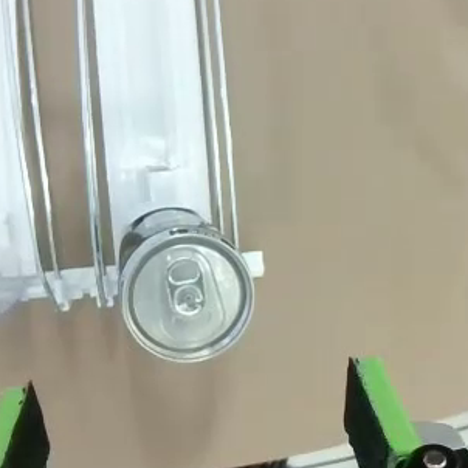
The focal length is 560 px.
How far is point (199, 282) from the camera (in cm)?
22.4
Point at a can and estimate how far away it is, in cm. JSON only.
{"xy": [186, 284], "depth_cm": 22.4}
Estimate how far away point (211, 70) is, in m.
0.36
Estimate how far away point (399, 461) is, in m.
0.10
